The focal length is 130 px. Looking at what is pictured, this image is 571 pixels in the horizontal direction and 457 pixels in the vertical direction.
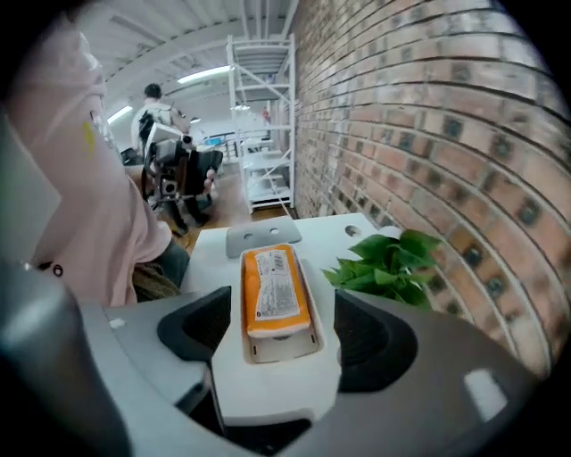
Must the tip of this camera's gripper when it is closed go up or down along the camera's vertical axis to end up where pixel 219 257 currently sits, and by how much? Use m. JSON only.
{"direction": "down", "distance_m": 0.033}

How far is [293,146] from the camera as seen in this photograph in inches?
51.68

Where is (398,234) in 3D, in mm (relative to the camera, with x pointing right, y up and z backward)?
(271, -21, -266)

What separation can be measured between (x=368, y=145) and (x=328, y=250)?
378 mm

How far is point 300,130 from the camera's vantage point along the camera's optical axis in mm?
1092

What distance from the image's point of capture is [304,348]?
183 mm

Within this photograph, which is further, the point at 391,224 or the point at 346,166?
the point at 346,166

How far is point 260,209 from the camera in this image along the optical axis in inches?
71.72

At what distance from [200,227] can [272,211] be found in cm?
97.8

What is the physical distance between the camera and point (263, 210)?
1.800 metres

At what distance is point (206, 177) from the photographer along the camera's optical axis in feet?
0.763

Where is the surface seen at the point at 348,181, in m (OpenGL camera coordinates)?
(0.276, 0.193, -0.541)

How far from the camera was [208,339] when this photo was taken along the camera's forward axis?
55 mm

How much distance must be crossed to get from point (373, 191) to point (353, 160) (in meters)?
0.165

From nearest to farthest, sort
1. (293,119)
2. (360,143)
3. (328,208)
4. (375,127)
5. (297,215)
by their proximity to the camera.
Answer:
(375,127), (360,143), (328,208), (293,119), (297,215)

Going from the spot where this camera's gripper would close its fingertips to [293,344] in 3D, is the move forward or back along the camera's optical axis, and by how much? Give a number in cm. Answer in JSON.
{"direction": "forward", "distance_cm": 8.1}

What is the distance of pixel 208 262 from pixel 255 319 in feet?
0.732

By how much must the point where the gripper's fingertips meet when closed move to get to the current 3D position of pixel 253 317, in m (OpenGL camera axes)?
(-0.041, -0.087, -0.073)

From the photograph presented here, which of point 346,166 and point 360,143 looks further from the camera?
point 346,166

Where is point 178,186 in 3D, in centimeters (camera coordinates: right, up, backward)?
(-20.7, 7.7, -21.7)

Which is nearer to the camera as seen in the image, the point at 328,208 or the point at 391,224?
the point at 391,224

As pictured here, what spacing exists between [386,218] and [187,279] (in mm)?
586

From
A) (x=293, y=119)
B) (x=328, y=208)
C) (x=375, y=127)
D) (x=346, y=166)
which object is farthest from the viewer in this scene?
(x=293, y=119)

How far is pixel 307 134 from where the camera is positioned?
93.3 cm

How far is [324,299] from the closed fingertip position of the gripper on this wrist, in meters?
0.199

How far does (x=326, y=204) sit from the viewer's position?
796mm

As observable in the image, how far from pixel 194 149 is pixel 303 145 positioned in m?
1.062
